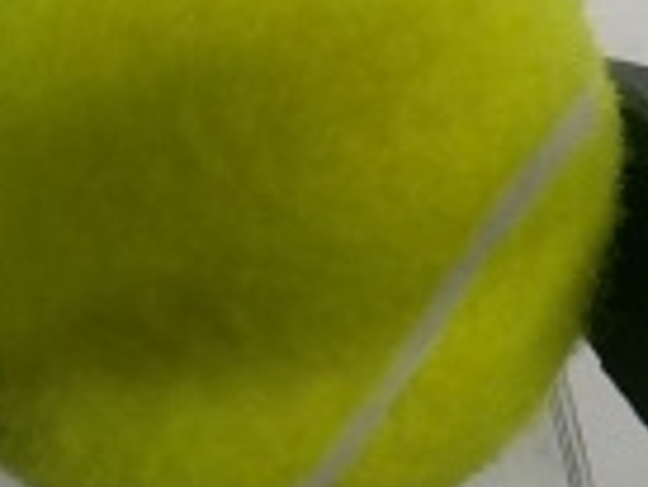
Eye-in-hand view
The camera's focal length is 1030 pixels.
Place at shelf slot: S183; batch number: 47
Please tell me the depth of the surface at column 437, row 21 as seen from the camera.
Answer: 65 millimetres
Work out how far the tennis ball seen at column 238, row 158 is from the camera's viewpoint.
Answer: 63 millimetres
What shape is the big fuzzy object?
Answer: Round, like a sphere.
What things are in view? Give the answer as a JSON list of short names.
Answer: ["tennis ball", "dark object", "pale surface"]
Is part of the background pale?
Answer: Yes, it is.
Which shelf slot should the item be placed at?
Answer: S183
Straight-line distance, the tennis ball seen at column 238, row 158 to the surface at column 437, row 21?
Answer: 15 millimetres
